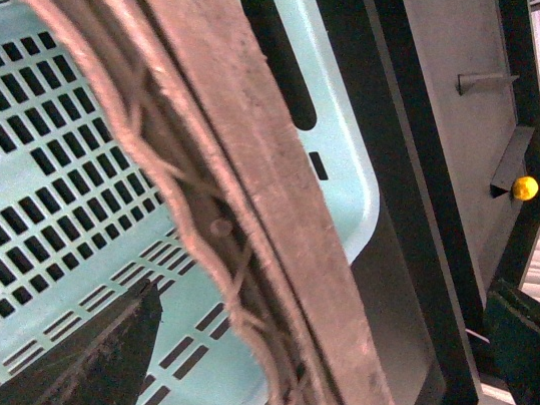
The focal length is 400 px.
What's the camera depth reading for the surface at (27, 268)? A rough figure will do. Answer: 309 mm
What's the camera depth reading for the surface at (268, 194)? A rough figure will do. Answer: 78 mm
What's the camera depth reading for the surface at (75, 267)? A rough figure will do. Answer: 334 mm
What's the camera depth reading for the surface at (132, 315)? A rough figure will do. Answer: 85 mm
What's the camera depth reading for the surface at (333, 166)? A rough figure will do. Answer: 312 mm
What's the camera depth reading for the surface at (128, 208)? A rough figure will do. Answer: 366 mm
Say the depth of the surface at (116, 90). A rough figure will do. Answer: 67 mm
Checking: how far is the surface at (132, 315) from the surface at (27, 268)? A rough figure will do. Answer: 275 mm
